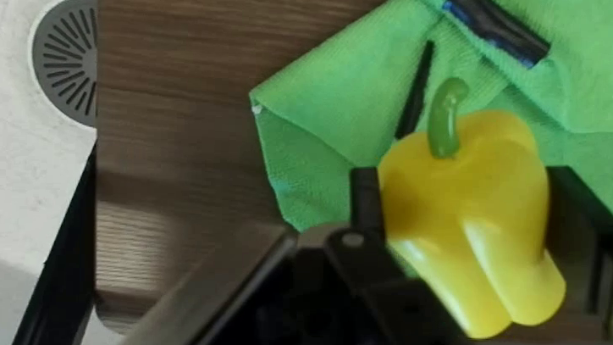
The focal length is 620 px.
depth from camera for the spot at (314, 137)
Roughly is fine. Spell it out.

Thirty centimetres

Does the camera see the spot at (206, 113) from a shorter distance than the short green stem at (444, 128)?

No

Of the spot at (245, 19) and the spot at (545, 200), which sits deeper in the scene?

The spot at (245, 19)

How far would I have to move to get from the short green stem at (444, 128) to the spot at (314, 137) in a straight line? Roughly is fine. Spell it out.

Fifteen centimetres

Range to the spot at (500, 201)? Roughly is fine. Spell it out.

Fifteen centimetres

Tell me how far into the scene the spot at (332, 219) sits, measured from the camera. Roughly is fine. Spell it out.

Thirty-two centimetres

